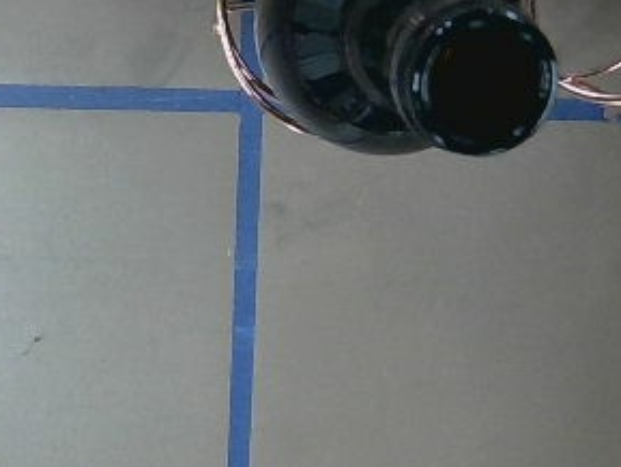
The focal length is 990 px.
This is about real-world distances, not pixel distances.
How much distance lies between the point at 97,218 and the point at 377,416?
0.16 metres

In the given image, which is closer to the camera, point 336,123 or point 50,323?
point 336,123

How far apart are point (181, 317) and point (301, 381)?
62 mm

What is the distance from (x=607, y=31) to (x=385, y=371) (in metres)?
0.18

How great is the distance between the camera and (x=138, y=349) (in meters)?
0.45

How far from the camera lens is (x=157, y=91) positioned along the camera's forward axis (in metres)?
0.42

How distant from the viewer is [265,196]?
1.428 feet

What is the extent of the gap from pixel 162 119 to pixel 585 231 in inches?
7.61

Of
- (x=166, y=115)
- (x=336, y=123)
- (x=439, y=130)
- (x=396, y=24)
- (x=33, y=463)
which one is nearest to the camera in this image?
(x=439, y=130)

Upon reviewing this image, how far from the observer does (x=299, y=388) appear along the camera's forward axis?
45.9cm

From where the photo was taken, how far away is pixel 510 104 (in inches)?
7.03

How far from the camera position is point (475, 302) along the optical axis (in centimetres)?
45.4

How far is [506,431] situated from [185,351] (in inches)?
5.97

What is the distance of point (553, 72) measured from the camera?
0.18m

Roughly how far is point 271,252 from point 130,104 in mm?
90

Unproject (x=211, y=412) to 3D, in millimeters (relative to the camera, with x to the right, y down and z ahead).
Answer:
(-45, 81, 459)

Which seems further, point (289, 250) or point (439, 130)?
point (289, 250)

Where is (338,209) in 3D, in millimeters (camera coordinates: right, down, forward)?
(12, -11, 439)

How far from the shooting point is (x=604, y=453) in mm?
476

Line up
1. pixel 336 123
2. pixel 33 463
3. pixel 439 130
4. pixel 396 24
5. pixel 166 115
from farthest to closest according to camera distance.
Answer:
pixel 33 463 → pixel 166 115 → pixel 336 123 → pixel 396 24 → pixel 439 130

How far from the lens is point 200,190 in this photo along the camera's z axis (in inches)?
17.04

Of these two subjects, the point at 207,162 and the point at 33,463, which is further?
the point at 33,463

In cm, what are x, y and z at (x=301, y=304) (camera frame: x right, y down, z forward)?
(-0.4, 3.1, 44.9)
